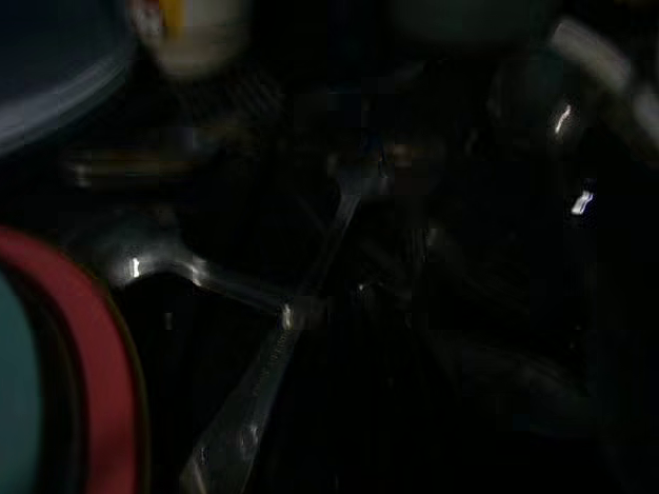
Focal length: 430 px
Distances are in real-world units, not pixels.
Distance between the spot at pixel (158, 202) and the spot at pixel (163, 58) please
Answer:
12.5 cm
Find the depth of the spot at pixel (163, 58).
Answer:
25.0 cm
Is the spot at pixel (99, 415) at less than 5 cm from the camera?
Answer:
Nope
